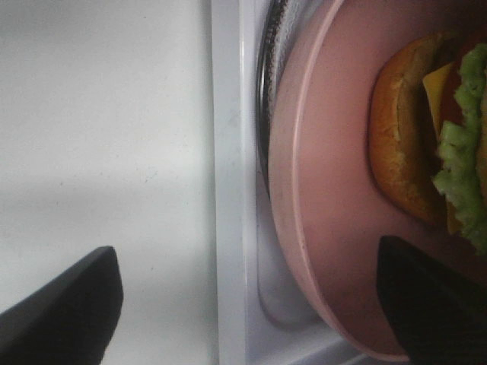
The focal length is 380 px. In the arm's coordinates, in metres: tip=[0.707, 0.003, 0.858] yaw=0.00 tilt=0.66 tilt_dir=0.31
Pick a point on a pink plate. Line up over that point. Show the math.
Pink plate: pixel (335, 191)
Spot straight below the gripper: (132, 204)
Offset right in the picture ≈ 0.089 m
Offset up in the picture ≈ 0.005 m
Picture right, in the arm's axes = (cos(yaw), sin(yaw)) = (cos(0.00), sin(0.00)) = (1.000, 0.000)
Picture up, in the arm's axes = (-sin(yaw), cos(yaw)) = (0.000, 1.000)
Move = offset right × picture right + offset up × picture up = 0.089 × (1.000, 0.000) + 0.005 × (0.000, 1.000) = (0.089, 0.005) m
New position = tip + move = (0.707, 0.003) + (0.089, 0.005) = (0.796, 0.008) m
Length of the move = √(0.089² + 0.005²) = 0.089 m
Lined up before the move (within 0.02 m)? 0.089 ≥ 0.02, so no
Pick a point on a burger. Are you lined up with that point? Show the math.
Burger: pixel (415, 145)
Spot straight below the gripper: (132, 204)
Offset right in the picture ≈ 0.113 m
Offset up in the picture ≈ 0.031 m
Picture right, in the arm's axes = (cos(yaw), sin(yaw)) = (cos(0.00), sin(0.00)) = (1.000, 0.000)
Picture up, in the arm's axes = (-sin(yaw), cos(yaw)) = (0.000, 1.000)
Move = offset right × picture right + offset up × picture up = 0.113 × (1.000, 0.000) + 0.031 × (0.000, 1.000) = (0.113, 0.031) m
New position = tip + move = (0.707, 0.003) + (0.113, 0.031) = (0.820, 0.034) m
Length of the move = √(0.113² + 0.031²) = 0.117 m
Lined up (within 0.02 m)? 0.117 ≥ 0.02, so no
